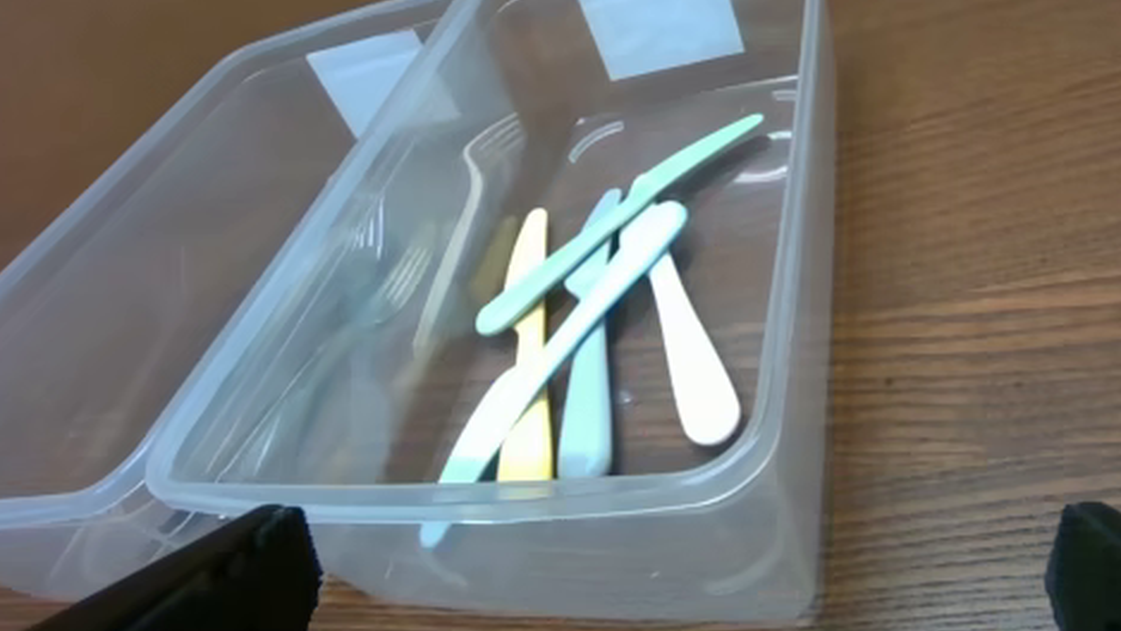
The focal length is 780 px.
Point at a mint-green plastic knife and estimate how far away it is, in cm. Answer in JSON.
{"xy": [524, 292], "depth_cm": 35.8}
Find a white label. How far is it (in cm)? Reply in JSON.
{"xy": [658, 5], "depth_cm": 41.7}
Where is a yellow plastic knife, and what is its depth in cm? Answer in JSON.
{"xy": [529, 443], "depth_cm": 29.6}
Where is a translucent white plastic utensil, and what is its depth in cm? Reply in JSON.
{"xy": [658, 228], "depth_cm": 34.9}
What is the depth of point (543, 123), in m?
0.470
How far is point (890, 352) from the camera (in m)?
0.283
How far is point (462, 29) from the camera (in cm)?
38.9
